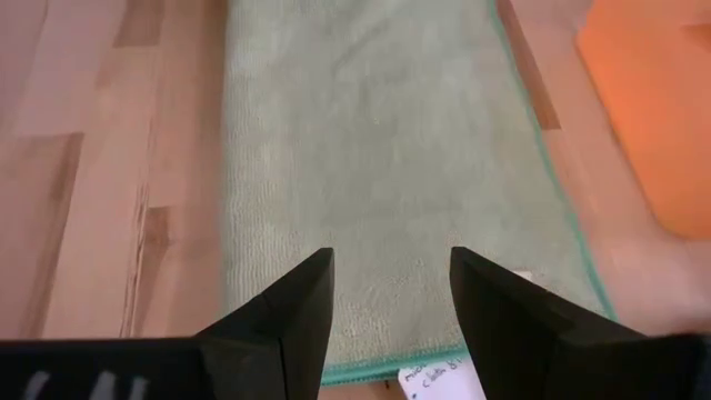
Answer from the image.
1. Is the green towel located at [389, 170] less than 0.3m from where the fingers end? (Y/N)
Y
